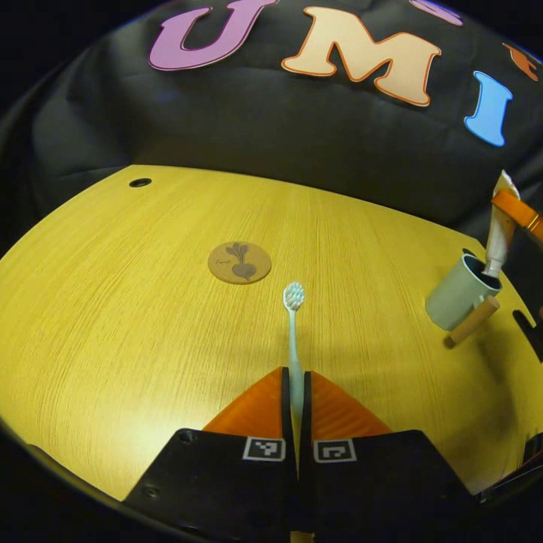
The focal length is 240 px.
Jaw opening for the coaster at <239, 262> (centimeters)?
It measures about 8.4 cm.
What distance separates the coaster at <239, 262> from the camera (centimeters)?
The depth is 30.8 cm.
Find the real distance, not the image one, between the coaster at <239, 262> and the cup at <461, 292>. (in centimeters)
Roughly 29.1 cm in a straight line.
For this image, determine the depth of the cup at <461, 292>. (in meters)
The camera is 0.258 m from the cup at <461, 292>.
